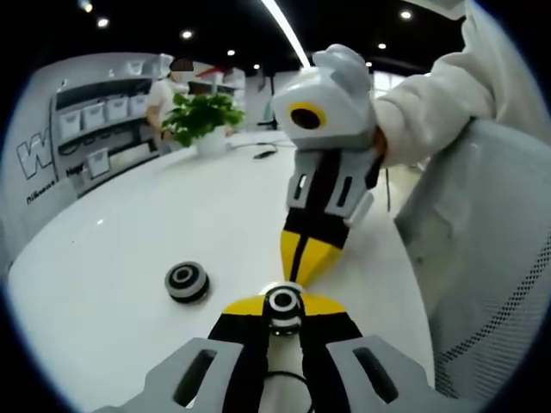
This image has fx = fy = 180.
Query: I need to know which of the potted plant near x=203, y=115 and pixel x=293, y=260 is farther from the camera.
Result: The potted plant near x=203, y=115.
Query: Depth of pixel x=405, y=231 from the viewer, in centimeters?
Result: 22.3 cm.
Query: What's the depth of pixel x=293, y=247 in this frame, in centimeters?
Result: 14.8 cm.
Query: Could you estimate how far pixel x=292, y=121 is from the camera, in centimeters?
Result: 12.8 cm.
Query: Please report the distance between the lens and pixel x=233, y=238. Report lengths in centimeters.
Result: 22.1 cm.
